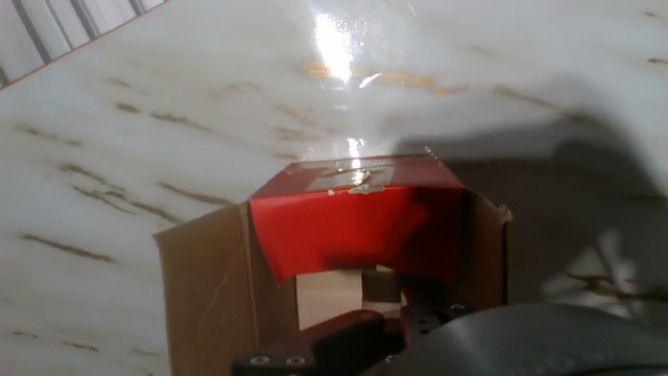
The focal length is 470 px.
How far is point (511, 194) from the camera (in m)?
0.384
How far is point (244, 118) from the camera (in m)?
0.387
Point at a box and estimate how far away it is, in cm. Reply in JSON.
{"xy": [358, 213], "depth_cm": 26.1}
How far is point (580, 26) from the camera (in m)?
0.355
